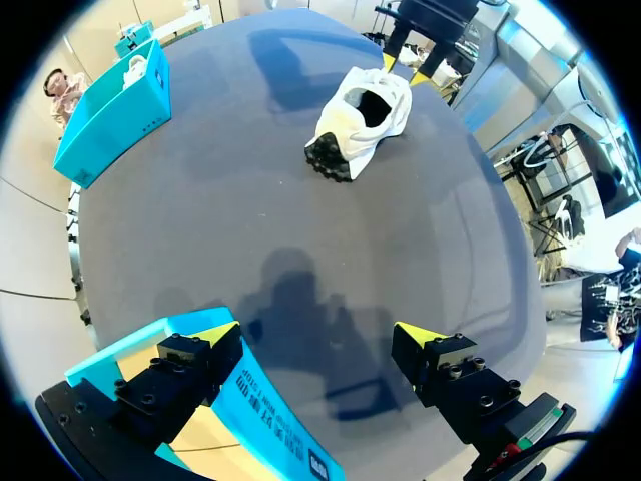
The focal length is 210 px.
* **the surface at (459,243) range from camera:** 314 mm
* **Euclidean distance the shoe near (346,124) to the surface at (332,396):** 378 mm
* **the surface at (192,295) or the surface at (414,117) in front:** the surface at (192,295)
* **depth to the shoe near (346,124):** 247 mm
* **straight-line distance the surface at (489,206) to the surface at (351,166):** 322 mm
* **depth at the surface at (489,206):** 340 mm
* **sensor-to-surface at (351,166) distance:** 298 mm
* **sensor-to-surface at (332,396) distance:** 249 mm
